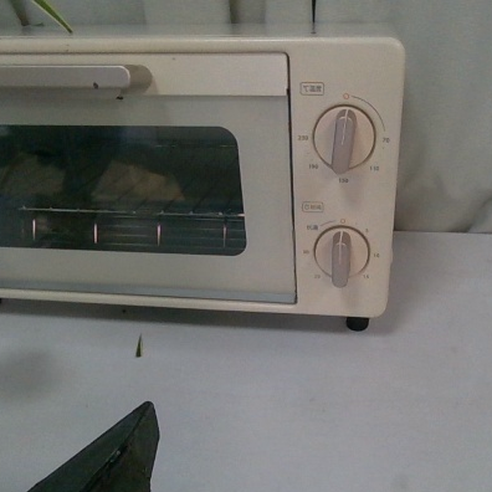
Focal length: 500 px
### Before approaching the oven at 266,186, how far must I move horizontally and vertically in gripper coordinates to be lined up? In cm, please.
Aligning the claw with the oven at 266,186 in the gripper's frame takes 3.6 cm to the left and 2.2 cm down.

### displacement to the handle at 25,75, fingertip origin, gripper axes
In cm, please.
It needs 16.4 cm to the left, 4.4 cm up and 21.8 cm forward.

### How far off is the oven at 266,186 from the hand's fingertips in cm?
23.2 cm.

